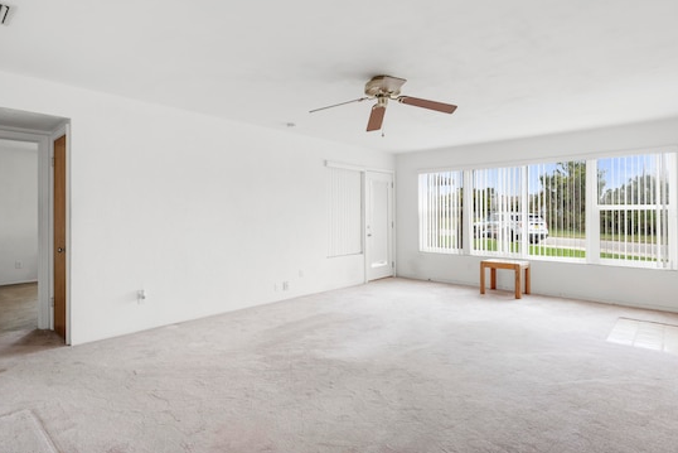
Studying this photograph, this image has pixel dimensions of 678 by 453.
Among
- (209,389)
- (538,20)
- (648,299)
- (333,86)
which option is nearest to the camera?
(538,20)

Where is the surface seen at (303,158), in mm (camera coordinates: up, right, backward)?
(1078, -557, -6257)

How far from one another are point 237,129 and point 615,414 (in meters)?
4.95

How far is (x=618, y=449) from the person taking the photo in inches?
84.7

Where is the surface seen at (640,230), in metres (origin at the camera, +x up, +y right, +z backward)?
(-0.05, 4.17, -5.30)

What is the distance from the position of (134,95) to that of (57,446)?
10.8 ft

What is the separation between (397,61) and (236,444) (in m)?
2.92

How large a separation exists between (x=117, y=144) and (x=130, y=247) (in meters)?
1.12

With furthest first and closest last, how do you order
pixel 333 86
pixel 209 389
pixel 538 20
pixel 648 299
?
pixel 648 299
pixel 333 86
pixel 209 389
pixel 538 20

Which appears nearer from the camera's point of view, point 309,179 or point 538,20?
point 538,20

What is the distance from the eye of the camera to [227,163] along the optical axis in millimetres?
5300

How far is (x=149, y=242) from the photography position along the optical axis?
4606 mm

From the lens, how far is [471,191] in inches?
278

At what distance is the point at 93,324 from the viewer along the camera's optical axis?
4.20 meters

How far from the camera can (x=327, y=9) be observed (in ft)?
7.93

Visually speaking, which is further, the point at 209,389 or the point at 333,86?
the point at 333,86

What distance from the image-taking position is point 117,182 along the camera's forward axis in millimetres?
4338

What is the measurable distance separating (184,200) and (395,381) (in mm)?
3295

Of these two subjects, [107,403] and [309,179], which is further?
[309,179]

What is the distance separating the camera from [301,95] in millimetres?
4116

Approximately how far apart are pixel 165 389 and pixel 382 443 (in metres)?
1.71

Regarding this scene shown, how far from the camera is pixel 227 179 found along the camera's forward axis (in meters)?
5.31

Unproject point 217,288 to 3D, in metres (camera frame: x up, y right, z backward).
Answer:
(-0.79, -1.56, -5.22)
